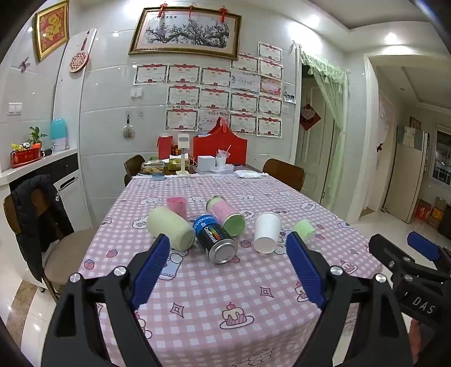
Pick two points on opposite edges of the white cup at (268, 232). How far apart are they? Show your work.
Physical size ≈ 5.9 cm
Endpoints: (254, 231), (279, 233)
Size in the image = √((279 - 254)² + (233 - 231)²) = 25 px
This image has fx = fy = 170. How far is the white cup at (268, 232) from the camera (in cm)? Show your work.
Distance = focal length · physical size / size in the image = 170 · 5.9 / 25 = 40.1 cm
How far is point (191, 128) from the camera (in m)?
1.38
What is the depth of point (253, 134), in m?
1.56
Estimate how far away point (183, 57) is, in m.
1.13
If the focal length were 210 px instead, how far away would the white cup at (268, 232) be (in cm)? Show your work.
Distance = focal length · physical size / size in the image = 210 · 5.9 / 25 = 49.6 cm
